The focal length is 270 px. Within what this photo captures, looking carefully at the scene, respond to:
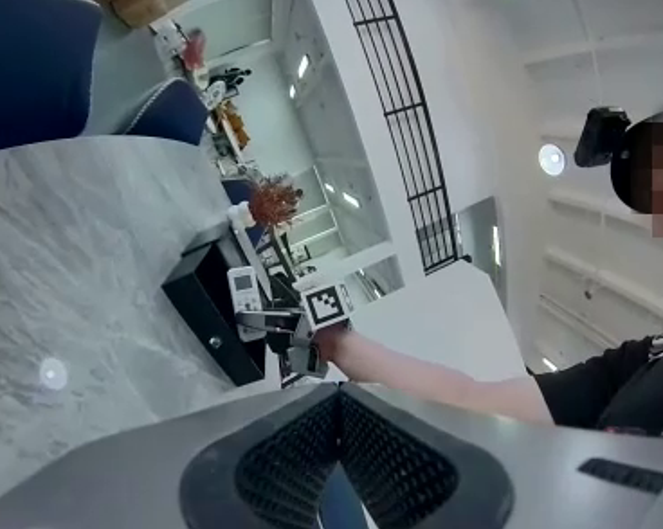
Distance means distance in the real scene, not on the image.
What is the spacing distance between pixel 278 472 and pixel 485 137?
17.274 ft

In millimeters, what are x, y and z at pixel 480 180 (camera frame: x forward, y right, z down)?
(4363, 2651, -1475)

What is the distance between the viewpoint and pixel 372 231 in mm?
5117

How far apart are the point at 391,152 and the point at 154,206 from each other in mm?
4110

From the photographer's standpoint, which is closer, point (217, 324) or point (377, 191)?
point (217, 324)

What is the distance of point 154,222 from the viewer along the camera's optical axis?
40.0 cm

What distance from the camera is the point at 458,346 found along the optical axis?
3.20m

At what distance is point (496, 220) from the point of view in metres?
4.83

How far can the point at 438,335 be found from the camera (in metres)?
3.42

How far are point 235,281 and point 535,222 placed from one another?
6.08 metres

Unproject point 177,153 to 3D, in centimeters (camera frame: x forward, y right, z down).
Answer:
(61.3, -39.6, -28.0)

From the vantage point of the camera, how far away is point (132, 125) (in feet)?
1.58

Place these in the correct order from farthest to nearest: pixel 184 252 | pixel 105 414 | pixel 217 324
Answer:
pixel 184 252, pixel 217 324, pixel 105 414

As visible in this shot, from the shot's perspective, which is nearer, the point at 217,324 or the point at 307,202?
the point at 217,324

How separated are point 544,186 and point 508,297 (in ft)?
8.06

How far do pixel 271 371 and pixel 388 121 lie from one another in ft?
13.33

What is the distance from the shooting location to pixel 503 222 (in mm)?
4677

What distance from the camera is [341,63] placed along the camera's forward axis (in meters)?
3.32

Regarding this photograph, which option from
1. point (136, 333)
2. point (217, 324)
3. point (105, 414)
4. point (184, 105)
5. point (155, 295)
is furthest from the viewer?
point (184, 105)

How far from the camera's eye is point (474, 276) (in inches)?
164.97

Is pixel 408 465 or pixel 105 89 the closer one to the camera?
pixel 408 465

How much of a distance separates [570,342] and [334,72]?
701.7 centimetres

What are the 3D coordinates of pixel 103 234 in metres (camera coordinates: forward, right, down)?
(0.272, -0.275, -0.033)
